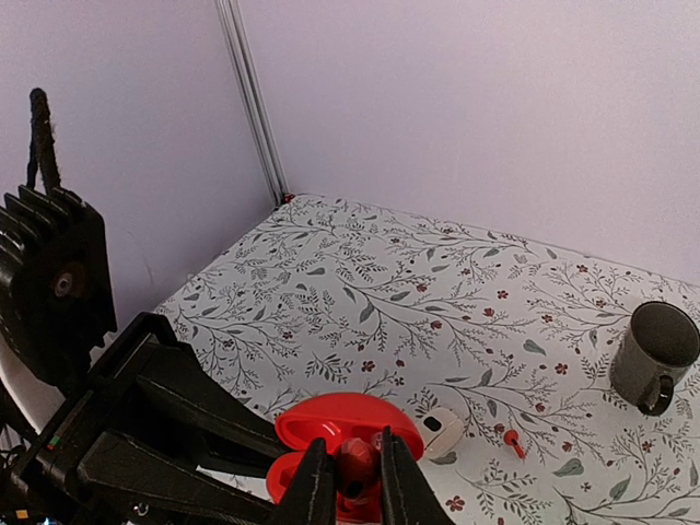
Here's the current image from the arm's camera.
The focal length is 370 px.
Operator: left or right of the gripper, the dark grey handled mug seen at column 660, row 349?
Robot: right
Operator: How far should I advance the hand so its fingertips are level with the red charging case seen at column 336, row 418?
Robot: about 12 millimeters
Operator: Along the gripper's pointing direction, how far is the fingertip plane from the dark grey handled mug seen at column 660, row 349?
Robot: about 185 millimeters
Operator: Left/right offset of the red charging case seen at column 336, row 418 with respect to the end effector?
Robot: left 6 millimeters
